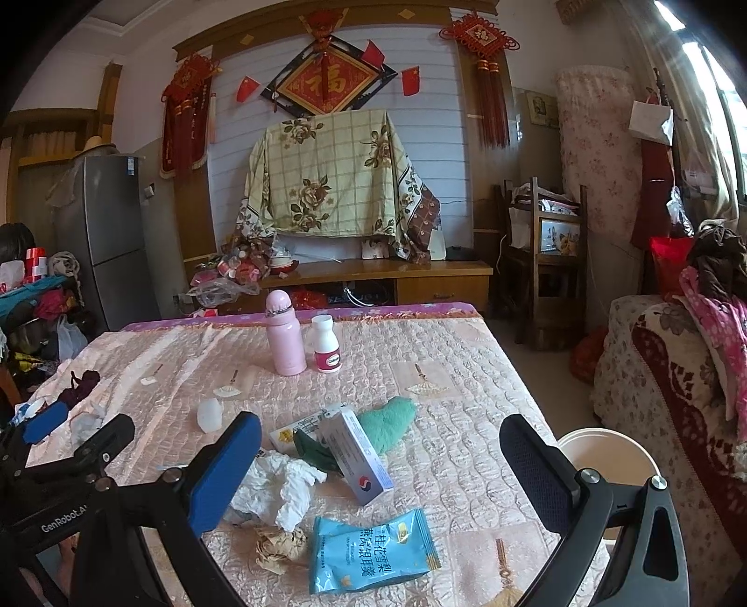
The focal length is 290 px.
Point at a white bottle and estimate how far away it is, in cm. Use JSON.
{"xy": [325, 340], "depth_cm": 54.1}
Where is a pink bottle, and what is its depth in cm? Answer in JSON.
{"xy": [284, 329], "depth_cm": 52.1}
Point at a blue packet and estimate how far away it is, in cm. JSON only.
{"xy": [351, 559], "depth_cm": 19.9}
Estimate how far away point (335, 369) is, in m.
0.566
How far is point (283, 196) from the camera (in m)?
1.547
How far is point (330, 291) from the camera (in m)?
1.656
